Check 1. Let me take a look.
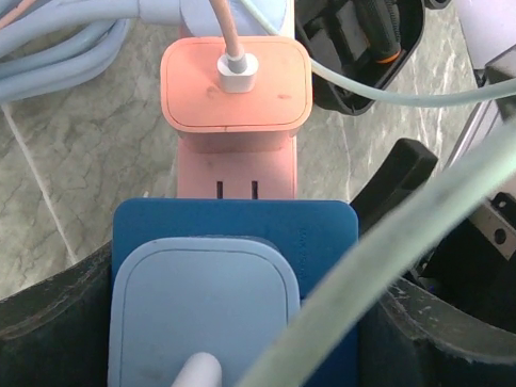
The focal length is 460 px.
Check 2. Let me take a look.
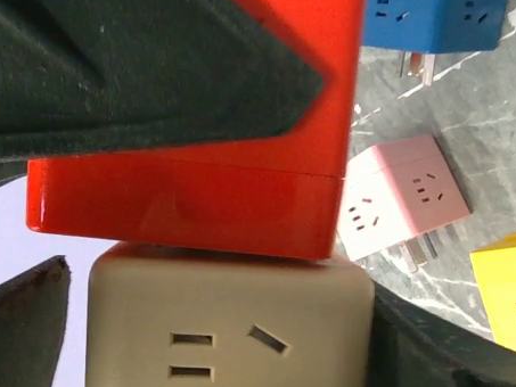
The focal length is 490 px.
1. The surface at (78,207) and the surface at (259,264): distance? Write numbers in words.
three centimetres
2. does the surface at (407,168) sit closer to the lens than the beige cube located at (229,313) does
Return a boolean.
false
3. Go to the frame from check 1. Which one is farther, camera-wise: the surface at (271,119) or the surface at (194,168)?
the surface at (194,168)
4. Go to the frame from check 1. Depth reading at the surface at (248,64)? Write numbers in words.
twelve centimetres
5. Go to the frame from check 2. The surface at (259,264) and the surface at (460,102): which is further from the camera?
the surface at (460,102)
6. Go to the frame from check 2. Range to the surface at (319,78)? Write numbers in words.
nine centimetres
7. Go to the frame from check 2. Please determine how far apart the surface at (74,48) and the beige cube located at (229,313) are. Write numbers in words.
five centimetres
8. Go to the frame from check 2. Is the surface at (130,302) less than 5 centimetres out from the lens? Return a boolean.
false
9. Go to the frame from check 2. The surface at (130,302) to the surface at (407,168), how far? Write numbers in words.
twenty-four centimetres
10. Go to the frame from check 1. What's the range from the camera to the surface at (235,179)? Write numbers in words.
fifteen centimetres
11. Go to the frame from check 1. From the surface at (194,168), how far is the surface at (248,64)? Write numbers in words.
four centimetres
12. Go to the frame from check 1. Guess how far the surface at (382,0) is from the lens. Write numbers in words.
thirty-two centimetres
